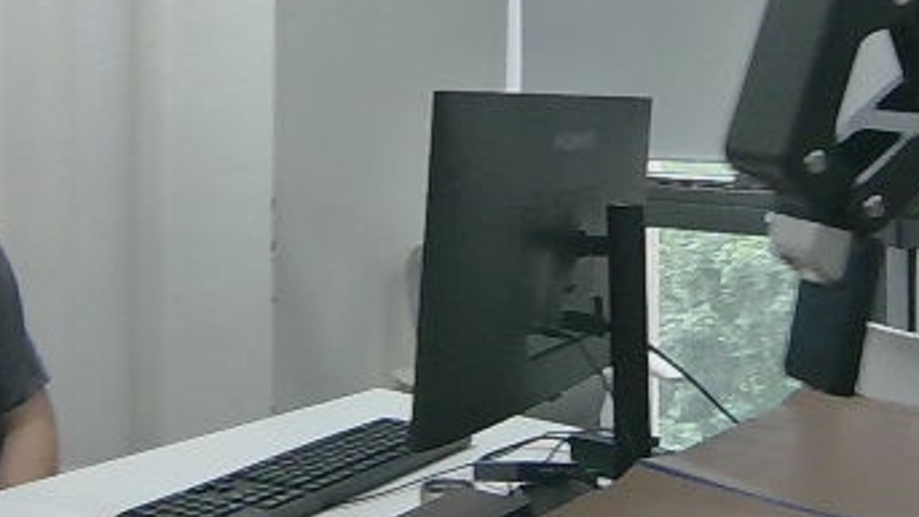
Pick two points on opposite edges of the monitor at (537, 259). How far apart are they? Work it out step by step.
True span ~ 31.8 cm
Endpoints: (532, 407), (544, 94)
Apparent span = sqrt((544 - 532)**2 + (407 - 94)**2) = 313 px
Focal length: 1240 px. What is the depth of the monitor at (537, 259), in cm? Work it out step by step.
Depth = focal length * true span / apparent span = 1240 * 31.8 / 313 = 126.0 cm
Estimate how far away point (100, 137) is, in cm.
258.5
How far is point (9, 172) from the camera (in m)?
2.722
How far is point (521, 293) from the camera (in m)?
1.226
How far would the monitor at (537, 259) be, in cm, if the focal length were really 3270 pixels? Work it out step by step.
Depth = focal length * true span / apparent span = 3270 * 31.8 / 313 = 332.2 cm
